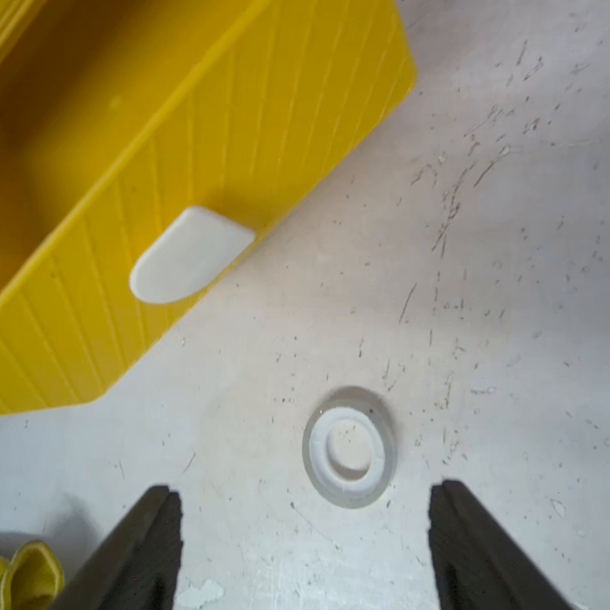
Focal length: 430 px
Q1. Determine whether the gripper is lined up with the drawer at pixel x=208, y=65 to a tolerance of 40 millimeters. Return JSON.
A1. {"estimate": false}

Q2. remaining gripper advance to the drawer at pixel x=208, y=65? In millimetres, please. Roughly is fine. Return JSON.
A2. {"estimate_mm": 44}

